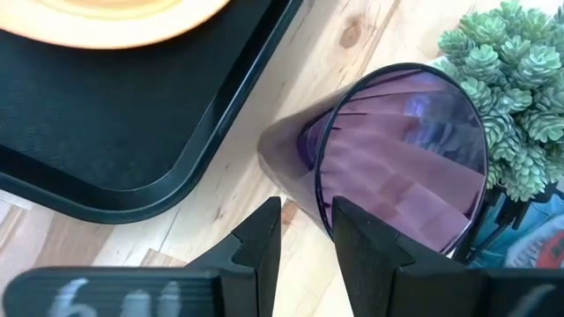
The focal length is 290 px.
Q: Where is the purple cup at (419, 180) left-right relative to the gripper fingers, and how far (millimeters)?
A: 64 right
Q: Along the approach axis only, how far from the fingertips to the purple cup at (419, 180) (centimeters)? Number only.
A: 4.6
